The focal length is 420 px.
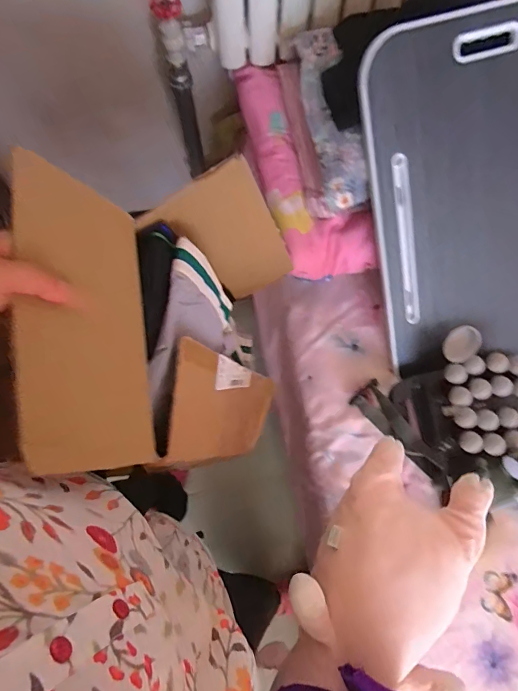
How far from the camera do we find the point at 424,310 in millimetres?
771

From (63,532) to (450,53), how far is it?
0.762m

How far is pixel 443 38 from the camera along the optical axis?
61.2 cm

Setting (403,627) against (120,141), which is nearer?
(403,627)

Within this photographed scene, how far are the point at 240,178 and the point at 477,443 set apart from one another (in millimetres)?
560

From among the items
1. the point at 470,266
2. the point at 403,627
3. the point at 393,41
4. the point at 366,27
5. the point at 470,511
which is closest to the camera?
the point at 403,627

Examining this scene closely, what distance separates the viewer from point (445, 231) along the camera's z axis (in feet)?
2.494

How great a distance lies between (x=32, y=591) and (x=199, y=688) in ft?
0.469

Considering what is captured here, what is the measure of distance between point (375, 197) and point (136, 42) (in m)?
0.632

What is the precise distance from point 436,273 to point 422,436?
1.001 ft

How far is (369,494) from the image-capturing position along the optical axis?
0.471 metres

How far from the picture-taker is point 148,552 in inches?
12.81

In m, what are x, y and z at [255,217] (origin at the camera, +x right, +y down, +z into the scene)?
(-0.001, -0.159, 0.546)

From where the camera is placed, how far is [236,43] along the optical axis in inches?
33.93

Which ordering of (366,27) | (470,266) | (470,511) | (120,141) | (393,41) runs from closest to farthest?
(470,511)
(393,41)
(366,27)
(470,266)
(120,141)

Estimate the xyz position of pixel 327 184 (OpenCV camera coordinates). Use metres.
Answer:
(0.116, -0.257, 0.693)

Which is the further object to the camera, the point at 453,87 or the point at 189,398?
the point at 453,87

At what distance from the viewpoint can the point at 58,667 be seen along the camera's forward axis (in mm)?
188

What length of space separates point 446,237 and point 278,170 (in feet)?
1.104

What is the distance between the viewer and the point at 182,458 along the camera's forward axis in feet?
1.420

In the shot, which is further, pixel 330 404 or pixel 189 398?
pixel 330 404

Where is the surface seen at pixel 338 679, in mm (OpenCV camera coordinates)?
(85, 351, 404)

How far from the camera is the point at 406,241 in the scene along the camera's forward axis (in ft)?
2.414
